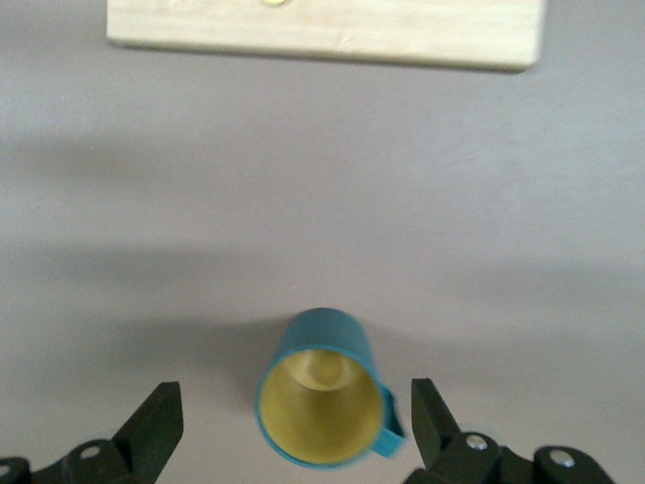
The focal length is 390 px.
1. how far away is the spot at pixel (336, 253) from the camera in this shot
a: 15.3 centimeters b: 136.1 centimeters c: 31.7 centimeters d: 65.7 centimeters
c
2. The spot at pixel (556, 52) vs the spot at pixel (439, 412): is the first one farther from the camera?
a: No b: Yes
b
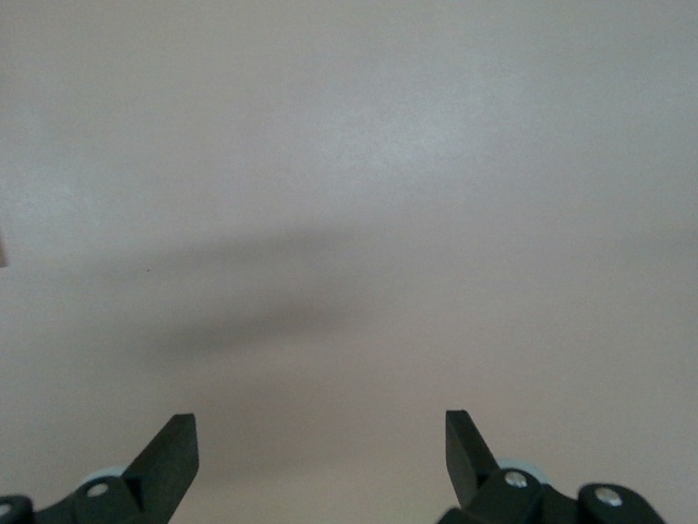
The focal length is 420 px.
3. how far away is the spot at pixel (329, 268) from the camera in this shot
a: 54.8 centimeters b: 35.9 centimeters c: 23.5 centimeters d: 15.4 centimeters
a
